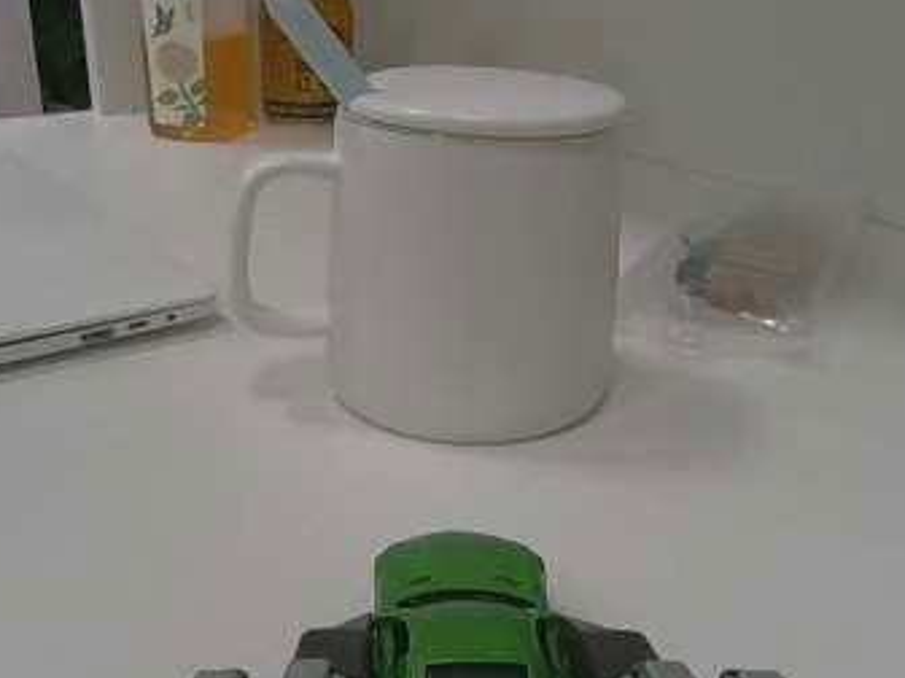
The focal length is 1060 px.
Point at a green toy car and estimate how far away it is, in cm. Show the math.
Pixel: (464, 649)
Opposite edges: (371, 638), (584, 641)
Apparent size = √((584 - 371)² + (641 - 638)²) = 213 px
True size ≈ 4.0 cm
Distance from the camera = focal length · true size / apparent size = 1060 · 4.0 / 213 = 19.9 cm
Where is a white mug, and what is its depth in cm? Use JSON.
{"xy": [470, 248], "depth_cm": 28.9}
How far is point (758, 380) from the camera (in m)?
0.361
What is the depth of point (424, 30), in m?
0.812
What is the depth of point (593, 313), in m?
0.313
